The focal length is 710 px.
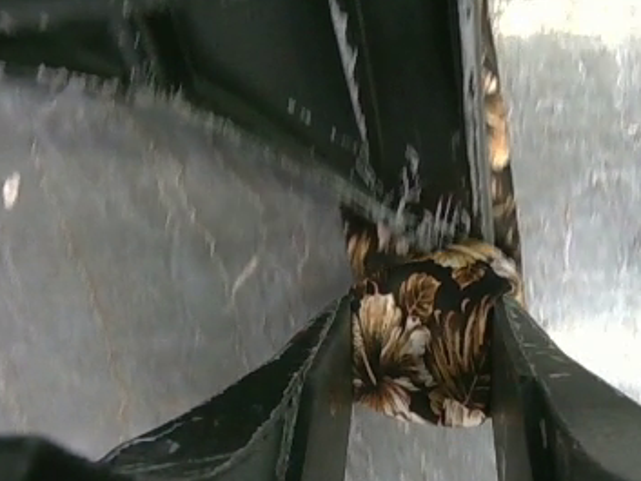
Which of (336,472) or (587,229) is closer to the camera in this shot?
(336,472)

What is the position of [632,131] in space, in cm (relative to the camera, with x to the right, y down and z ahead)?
(8.0, -2.8, 17.3)

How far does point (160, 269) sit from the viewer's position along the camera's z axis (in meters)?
0.20

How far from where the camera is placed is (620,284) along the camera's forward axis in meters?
0.18

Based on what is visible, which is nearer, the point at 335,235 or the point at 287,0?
the point at 287,0

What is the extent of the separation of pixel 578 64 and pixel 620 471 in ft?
0.45

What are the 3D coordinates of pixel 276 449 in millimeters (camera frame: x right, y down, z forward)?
(-5, 23, 79)

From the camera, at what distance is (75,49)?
0.14 metres

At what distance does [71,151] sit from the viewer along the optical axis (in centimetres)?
19.8

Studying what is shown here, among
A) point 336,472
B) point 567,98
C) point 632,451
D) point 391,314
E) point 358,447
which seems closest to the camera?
point 632,451

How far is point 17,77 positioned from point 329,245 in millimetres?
85

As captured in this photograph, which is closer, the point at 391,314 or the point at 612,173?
the point at 391,314

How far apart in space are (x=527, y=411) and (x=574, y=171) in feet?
0.34

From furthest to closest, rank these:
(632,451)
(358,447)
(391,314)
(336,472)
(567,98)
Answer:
(358,447) → (567,98) → (391,314) → (336,472) → (632,451)

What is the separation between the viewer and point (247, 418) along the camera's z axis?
0.09m

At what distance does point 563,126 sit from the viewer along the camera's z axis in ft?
0.58

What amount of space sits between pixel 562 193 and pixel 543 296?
0.03m

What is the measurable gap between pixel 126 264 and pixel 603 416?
14.6 cm

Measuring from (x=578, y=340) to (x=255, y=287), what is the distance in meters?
0.09

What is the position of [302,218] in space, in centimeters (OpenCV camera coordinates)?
(-0.4, -0.6, 19.0)

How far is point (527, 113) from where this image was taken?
17.7 centimetres

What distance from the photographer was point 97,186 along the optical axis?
0.651 ft

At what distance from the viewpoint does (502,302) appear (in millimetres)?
137
